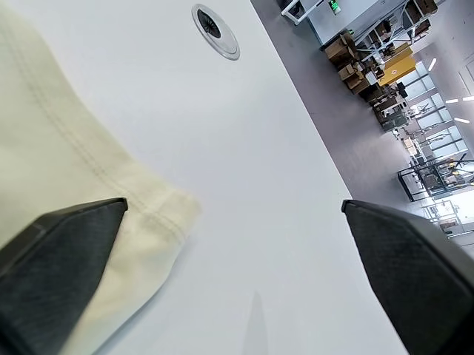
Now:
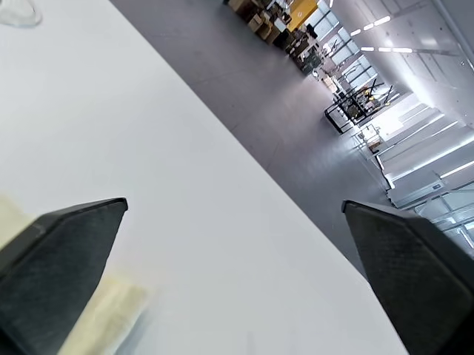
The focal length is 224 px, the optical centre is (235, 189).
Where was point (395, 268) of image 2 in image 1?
on the gripper
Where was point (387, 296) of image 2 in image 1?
on the gripper
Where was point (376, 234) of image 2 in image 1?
on the gripper
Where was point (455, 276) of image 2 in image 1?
on the gripper
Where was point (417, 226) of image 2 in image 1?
on the gripper
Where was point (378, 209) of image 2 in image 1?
on the gripper
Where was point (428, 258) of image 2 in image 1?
on the gripper
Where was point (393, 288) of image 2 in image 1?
on the gripper
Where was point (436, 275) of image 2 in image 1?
on the gripper
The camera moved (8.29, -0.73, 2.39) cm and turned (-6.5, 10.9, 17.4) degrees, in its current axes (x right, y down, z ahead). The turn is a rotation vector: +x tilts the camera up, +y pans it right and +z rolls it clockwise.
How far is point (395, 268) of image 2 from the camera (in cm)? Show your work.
Same point in image 1: it moves with the camera, so can't triangulate
Depth ≈ 6.8 cm
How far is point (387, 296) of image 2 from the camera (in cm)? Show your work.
Same point in image 1: it moves with the camera, so can't triangulate
Depth ≈ 7.2 cm
